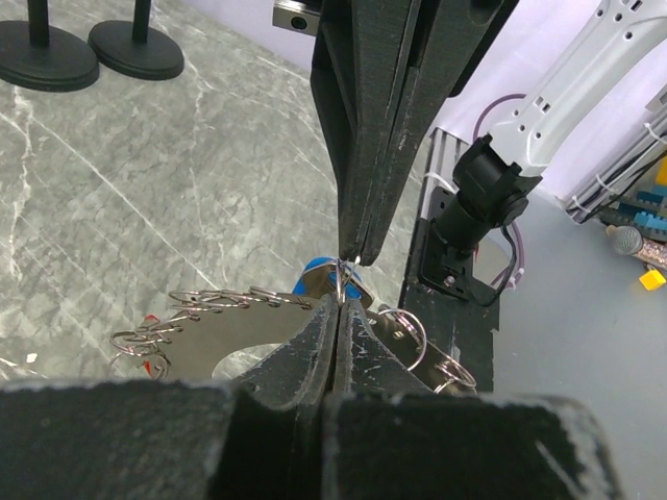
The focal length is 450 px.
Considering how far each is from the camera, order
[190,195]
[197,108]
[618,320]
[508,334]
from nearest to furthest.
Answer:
[190,195], [508,334], [197,108], [618,320]

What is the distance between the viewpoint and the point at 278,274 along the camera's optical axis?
1.478 feet

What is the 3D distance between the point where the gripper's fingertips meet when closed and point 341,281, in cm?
0.8

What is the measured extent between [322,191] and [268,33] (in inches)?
14.00

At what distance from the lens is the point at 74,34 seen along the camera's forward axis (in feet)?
1.782

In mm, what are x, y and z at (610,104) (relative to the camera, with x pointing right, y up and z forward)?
(451, 237, 701)

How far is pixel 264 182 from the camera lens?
529 millimetres

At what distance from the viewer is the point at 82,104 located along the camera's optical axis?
0.496m

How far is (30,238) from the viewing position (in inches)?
14.82

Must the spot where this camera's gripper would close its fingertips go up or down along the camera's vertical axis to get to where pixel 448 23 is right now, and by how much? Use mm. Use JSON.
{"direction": "up", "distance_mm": 78}

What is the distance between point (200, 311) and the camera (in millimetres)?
166

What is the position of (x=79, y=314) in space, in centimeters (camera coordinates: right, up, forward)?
(-19.2, -4.9, 35.2)

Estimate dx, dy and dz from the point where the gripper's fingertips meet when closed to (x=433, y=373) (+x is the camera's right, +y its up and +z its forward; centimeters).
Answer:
(3.5, -2.9, 2.0)

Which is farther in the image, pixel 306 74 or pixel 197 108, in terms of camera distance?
pixel 306 74

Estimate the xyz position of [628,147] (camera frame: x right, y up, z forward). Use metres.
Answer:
(0.493, 0.171, 0.716)

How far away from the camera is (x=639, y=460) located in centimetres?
47.1

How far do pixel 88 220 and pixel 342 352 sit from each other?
1.256 feet

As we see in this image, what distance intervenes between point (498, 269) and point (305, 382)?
566 millimetres

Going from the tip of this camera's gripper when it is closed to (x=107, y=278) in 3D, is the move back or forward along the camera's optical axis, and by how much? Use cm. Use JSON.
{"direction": "forward", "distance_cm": 23.0}

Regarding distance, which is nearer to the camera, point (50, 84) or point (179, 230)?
point (179, 230)

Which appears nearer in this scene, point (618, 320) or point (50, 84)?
point (50, 84)

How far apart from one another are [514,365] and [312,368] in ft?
1.527

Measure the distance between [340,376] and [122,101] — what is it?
0.538m

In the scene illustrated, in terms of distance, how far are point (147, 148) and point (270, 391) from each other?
47.6 cm

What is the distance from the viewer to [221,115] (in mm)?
581

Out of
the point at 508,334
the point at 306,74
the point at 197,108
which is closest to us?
the point at 508,334

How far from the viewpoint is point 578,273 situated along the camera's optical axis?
67.7 centimetres
